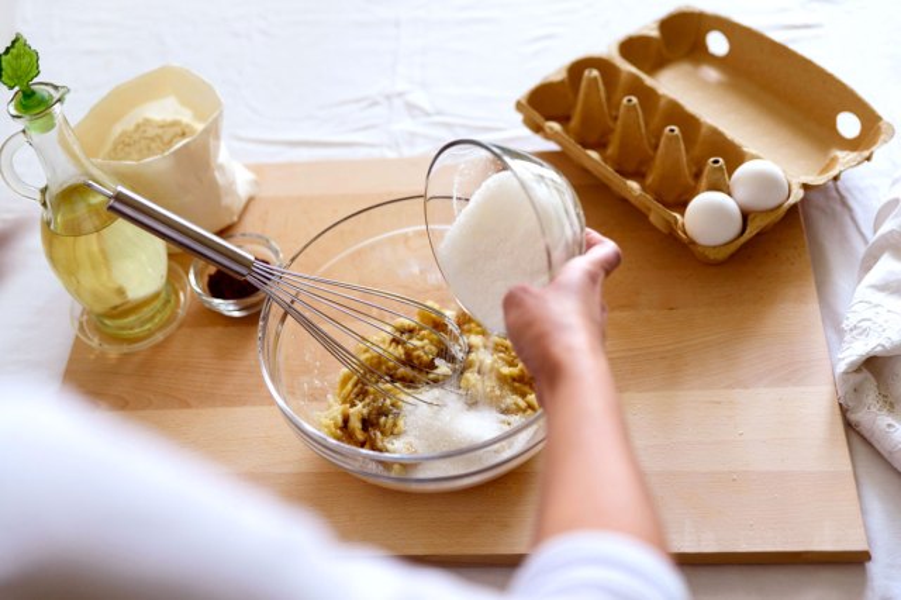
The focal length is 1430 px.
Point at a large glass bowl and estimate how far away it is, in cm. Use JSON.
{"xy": [316, 371], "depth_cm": 100.6}
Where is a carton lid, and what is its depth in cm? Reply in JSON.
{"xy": [756, 93], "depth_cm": 112.8}
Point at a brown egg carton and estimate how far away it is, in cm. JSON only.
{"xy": [703, 119], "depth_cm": 106.2}
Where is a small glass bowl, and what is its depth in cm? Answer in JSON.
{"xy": [532, 210], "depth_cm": 81.9}
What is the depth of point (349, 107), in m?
1.224
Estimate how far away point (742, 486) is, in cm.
91.4
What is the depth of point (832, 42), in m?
1.191
